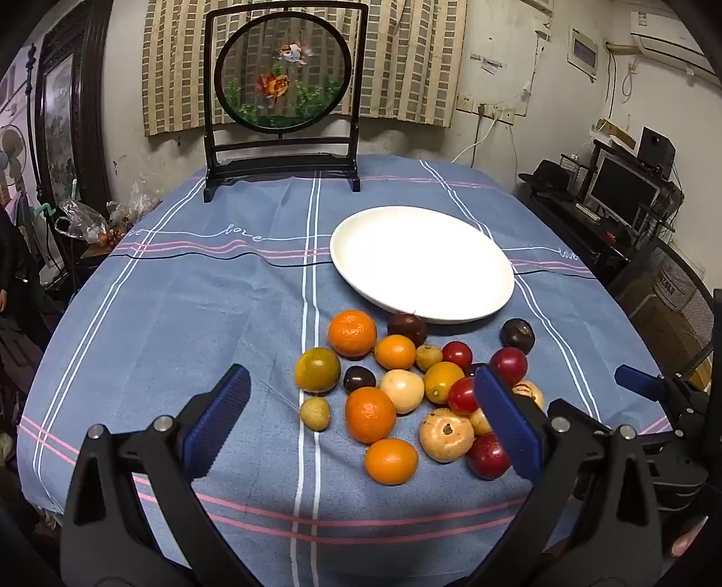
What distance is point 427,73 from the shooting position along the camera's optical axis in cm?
87.7

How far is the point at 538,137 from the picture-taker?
1.129 meters

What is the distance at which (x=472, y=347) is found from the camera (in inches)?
11.02

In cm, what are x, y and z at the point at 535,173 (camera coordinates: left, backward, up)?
(-89.6, -112.4, 58.0)

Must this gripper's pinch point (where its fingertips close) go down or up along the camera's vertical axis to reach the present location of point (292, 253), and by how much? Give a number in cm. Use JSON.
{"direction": "up", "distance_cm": 8.2}

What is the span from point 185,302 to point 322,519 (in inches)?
11.13

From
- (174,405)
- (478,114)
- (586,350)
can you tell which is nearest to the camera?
(174,405)

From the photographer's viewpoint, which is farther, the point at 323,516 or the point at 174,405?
the point at 174,405

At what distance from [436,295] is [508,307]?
10.5cm

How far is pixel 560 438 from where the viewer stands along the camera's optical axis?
0.054 meters

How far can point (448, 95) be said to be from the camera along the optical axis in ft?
3.027

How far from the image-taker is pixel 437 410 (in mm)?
204

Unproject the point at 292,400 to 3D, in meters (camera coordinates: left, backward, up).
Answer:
(0.060, -0.224, -0.100)

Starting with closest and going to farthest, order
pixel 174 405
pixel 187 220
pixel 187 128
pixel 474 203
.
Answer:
1. pixel 174 405
2. pixel 187 220
3. pixel 474 203
4. pixel 187 128

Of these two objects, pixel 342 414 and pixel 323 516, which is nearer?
pixel 323 516

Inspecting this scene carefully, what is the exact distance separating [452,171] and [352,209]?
0.393m

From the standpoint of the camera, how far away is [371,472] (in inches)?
6.45

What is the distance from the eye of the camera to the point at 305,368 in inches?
8.64

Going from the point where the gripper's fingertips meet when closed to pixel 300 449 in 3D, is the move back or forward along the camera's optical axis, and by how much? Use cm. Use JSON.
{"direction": "forward", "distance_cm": 5.6}

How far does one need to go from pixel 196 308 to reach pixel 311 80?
51.6 cm

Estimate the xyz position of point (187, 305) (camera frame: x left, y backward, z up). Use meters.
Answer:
(0.212, -0.292, -0.023)

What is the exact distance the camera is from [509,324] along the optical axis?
28.6cm

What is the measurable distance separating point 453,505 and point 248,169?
694mm

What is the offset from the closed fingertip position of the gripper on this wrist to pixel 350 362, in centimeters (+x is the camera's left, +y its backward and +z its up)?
(0.9, -12.8, -3.8)

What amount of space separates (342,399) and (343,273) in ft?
0.457

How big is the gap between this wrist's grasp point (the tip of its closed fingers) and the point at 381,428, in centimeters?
8.9
